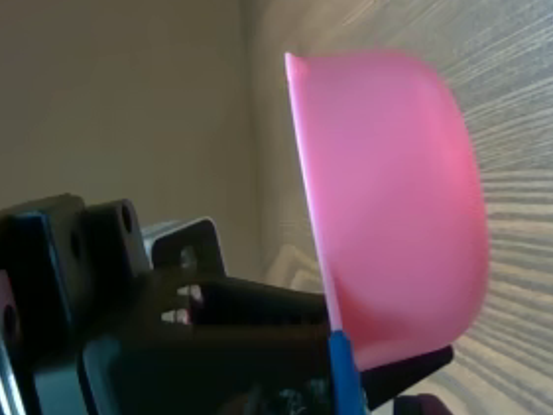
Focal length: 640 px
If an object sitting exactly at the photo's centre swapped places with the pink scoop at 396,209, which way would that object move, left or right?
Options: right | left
right
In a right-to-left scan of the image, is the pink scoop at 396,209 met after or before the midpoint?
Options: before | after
before
